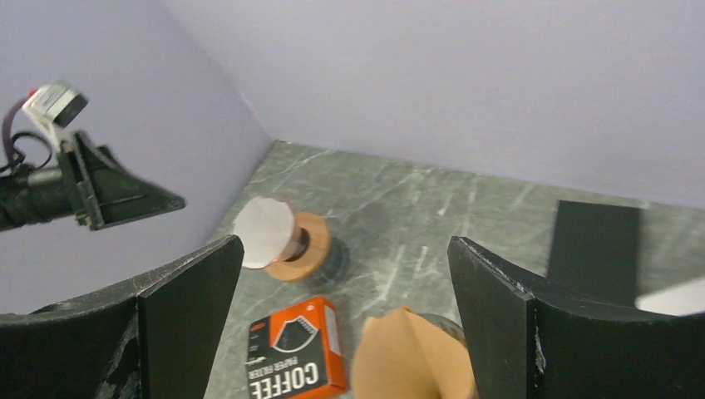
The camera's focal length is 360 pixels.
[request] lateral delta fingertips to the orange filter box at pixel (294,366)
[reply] left by 8.8 cm
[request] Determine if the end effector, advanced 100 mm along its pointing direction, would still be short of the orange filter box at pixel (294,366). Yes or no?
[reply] no
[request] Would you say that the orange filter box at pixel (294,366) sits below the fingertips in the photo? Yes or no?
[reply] yes
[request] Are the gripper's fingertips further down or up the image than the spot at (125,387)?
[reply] up
